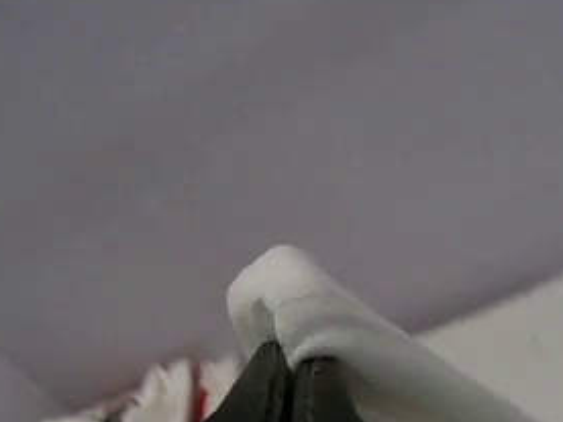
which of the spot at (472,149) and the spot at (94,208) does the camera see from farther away spot at (94,208)
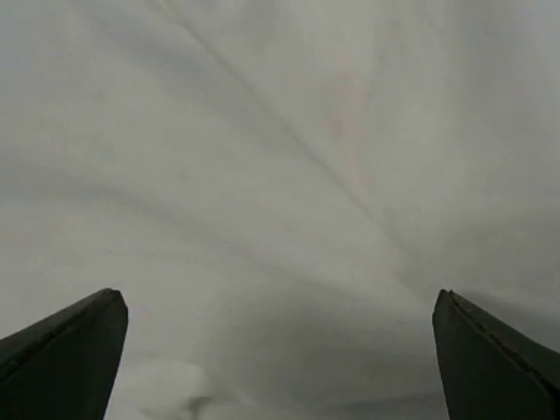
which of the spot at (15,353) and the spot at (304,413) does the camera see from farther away spot at (304,413)
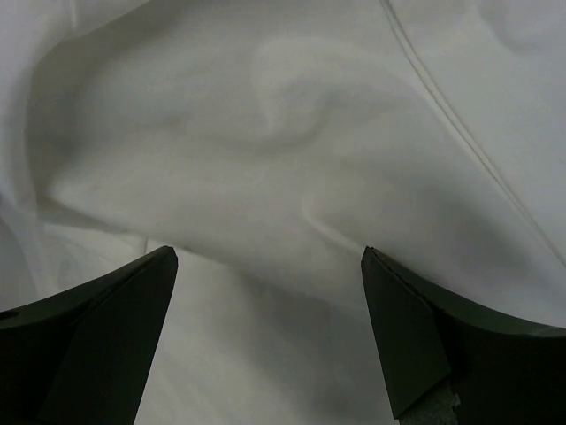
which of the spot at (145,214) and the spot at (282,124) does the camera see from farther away spot at (145,214)
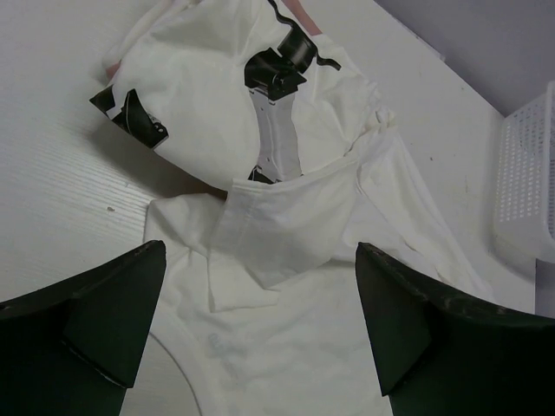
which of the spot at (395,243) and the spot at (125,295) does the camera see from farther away spot at (395,243)
